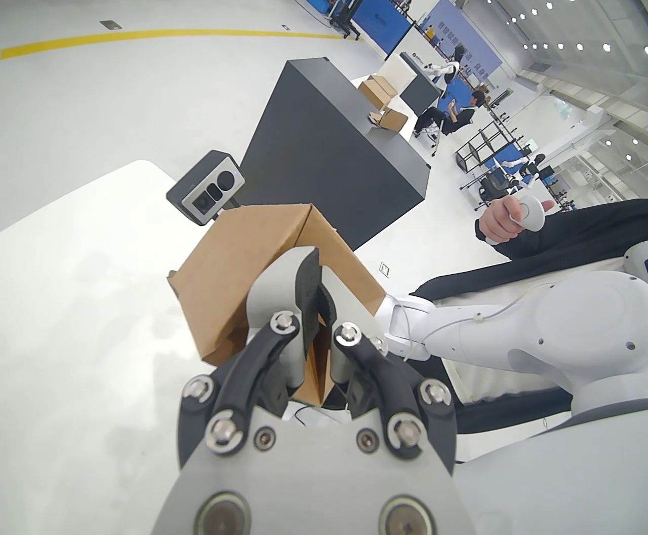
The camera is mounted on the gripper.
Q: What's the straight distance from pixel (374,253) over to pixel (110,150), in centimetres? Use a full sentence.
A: Between pixel (374,253) and pixel (110,150), the distance is 199.3 centimetres.
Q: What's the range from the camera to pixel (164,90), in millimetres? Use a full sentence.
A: Pixel (164,90) has a depth from the camera of 1665 millimetres.
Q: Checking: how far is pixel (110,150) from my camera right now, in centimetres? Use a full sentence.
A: Measured from the camera, pixel (110,150) is 127.6 centimetres away.
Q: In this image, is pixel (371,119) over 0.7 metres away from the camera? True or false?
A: True.
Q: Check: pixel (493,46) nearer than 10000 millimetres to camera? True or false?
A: True.
